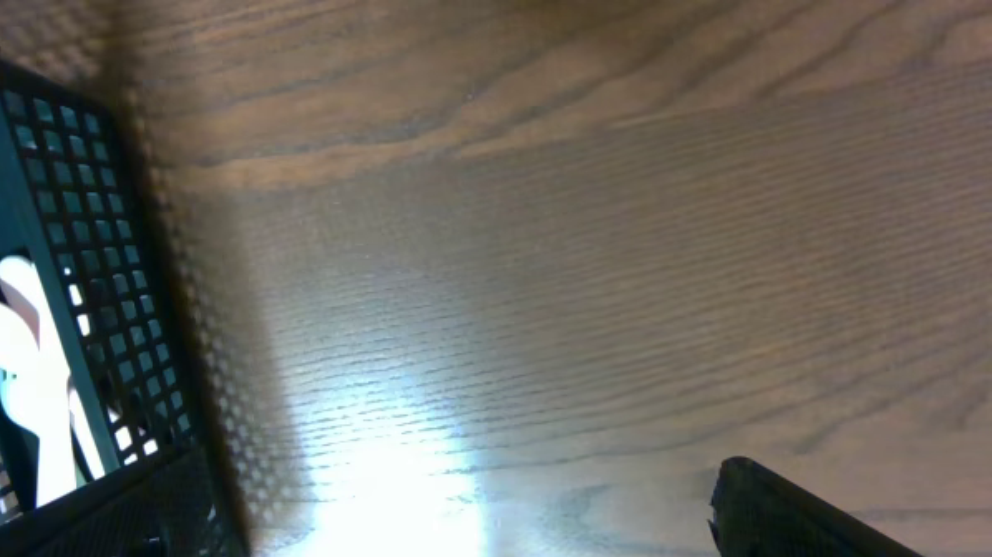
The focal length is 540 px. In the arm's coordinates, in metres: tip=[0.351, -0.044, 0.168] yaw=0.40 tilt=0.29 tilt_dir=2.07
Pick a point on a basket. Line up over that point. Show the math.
Basket: pixel (35, 191)
Spot straight below the gripper: (468, 316)
Offset right in the image ≈ -0.153 m
Offset up in the image ≈ 0.057 m
Image right, in the arm's axes = (cos(yaw), sin(yaw)) = (cos(0.40), sin(0.40)) = (0.921, 0.389)
Image up, in the arm's axes = (-sin(yaw), cos(yaw)) = (-0.389, 0.921)
Move = offset right * image right + offset up * image up = -0.153 * (0.921, 0.389) + 0.057 * (-0.389, 0.921) = (-0.163, -0.007) m
Target = tip + move = (0.351, -0.044) + (-0.163, -0.007) = (0.188, -0.051) m
Distance to move = sqrt((-0.163)^2 + (-0.007)^2) = 0.163 m
Lined up before the move (within 0.02 m)? 0.163 >= 0.02, so no
